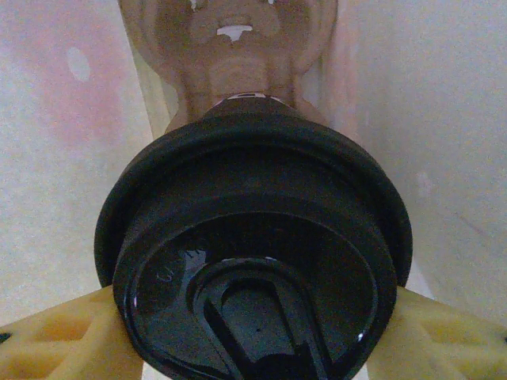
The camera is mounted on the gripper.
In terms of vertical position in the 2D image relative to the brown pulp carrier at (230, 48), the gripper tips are further down.
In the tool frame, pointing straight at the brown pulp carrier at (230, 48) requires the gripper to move up.
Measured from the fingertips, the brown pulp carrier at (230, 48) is 14 cm away.
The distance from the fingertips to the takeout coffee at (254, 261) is 3 cm.
